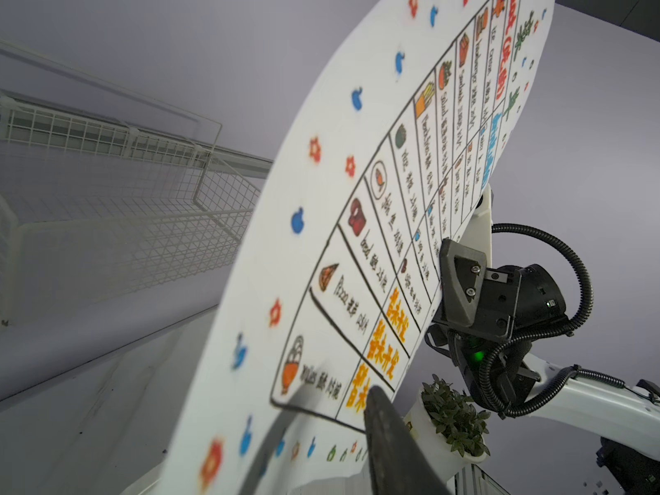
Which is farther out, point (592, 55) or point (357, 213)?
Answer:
point (592, 55)
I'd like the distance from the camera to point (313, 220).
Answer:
7.1 cm
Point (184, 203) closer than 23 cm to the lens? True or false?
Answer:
false
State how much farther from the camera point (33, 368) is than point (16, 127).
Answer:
17.7 cm
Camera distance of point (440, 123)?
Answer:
12.2 cm
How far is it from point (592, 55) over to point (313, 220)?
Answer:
83.5 cm
